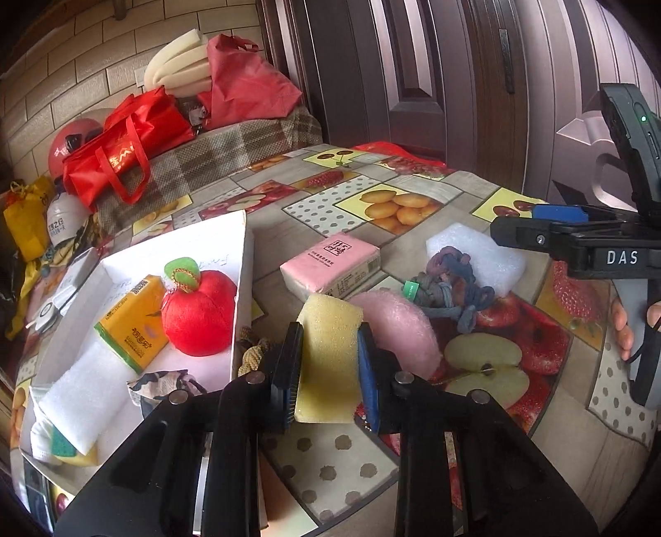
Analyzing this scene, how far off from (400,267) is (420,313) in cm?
10.4

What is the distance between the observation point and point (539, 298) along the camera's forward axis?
0.162 meters

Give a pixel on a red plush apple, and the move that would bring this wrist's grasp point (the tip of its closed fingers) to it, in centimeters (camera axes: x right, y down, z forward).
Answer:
(198, 318), offset (-8.4, -0.3, 2.1)

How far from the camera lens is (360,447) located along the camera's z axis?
114 millimetres

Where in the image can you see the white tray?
(244, 264)

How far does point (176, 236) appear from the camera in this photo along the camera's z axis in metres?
0.273

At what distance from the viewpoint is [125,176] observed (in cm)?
48.5

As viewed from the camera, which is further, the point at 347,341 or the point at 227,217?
the point at 227,217

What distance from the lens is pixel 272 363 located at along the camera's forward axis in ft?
0.293

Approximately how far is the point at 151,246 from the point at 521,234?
371 millimetres

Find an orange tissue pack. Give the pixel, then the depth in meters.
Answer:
(134, 322), 0.154 meters

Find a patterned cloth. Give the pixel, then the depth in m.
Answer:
(161, 384), 0.111 m

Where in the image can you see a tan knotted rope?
(252,355)

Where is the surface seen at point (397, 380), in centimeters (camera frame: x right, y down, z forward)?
(2.4, 3.7, 7.7)

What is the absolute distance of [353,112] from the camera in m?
0.771

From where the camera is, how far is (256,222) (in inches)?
13.64

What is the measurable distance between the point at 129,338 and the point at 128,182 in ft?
1.942

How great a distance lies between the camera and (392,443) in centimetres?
11.3

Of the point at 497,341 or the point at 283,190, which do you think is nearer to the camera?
the point at 497,341

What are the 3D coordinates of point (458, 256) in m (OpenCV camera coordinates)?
(0.098, -0.010, 0.171)

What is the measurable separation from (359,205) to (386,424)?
0.307 m

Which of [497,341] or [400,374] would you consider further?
[497,341]

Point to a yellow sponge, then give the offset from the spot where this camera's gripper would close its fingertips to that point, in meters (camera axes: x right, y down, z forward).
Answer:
[329, 355], offset (0.001, 0.001, -0.027)
